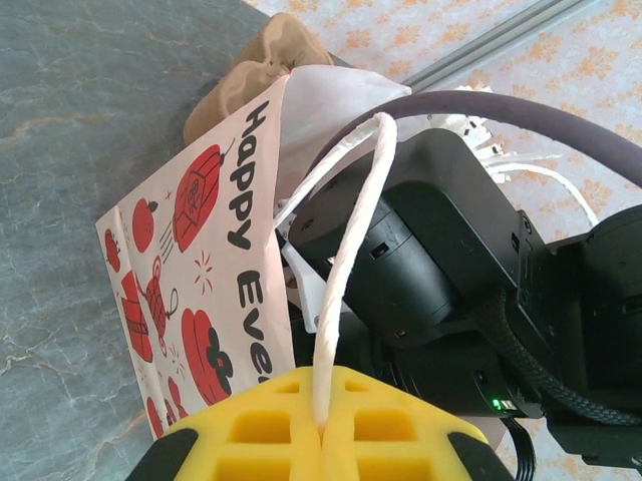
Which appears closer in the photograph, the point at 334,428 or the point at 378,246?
the point at 334,428

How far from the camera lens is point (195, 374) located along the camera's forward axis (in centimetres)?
21.7

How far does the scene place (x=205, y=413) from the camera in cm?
6.9

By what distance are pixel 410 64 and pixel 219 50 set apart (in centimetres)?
46.5

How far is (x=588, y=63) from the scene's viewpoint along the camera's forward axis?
65.7 cm

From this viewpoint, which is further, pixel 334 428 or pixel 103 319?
pixel 103 319

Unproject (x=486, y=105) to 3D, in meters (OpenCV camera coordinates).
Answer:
(0.044, -0.035, 0.102)

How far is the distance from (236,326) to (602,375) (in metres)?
0.133

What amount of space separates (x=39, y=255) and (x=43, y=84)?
0.153m

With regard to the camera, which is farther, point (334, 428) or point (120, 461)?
point (120, 461)

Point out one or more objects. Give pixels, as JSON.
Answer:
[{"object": "twisted white paper-cord handle", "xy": [346, 251]}]

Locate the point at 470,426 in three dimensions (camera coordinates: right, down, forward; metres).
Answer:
(0.026, 0.031, 0.065)

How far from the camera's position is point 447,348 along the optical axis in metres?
0.158

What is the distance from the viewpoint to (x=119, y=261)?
30.7 centimetres

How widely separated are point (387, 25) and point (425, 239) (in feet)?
2.266

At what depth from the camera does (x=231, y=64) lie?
51.3 cm

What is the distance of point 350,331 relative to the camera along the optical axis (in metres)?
0.204

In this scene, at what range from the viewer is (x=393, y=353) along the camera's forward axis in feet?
0.591
